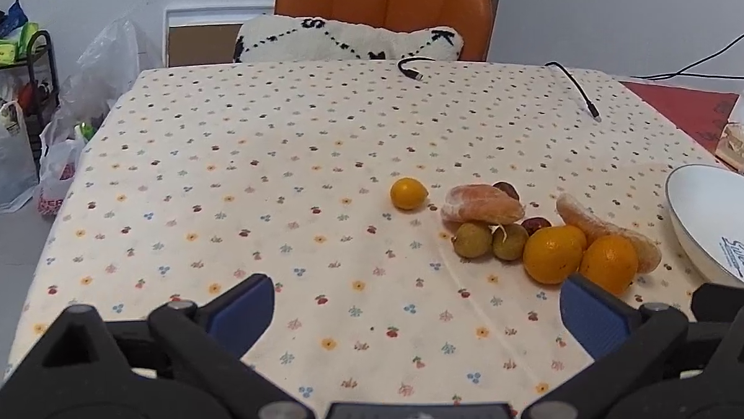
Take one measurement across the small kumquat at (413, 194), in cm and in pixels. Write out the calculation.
Physical size ≈ 2.9 cm
Edges: (389, 194), (428, 194)
Apparent size = 428 − 389 = 39 px
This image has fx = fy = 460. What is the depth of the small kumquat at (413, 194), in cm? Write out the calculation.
Distance = focal length × physical size ÷ apparent size = 460 × 2.9 ÷ 39 = 34.2 cm
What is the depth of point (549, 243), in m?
0.283
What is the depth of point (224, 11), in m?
1.558
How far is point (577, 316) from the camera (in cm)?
12.5
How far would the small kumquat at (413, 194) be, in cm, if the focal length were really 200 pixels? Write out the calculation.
Distance = focal length × physical size ÷ apparent size = 200 × 2.9 ÷ 39 = 14.9 cm
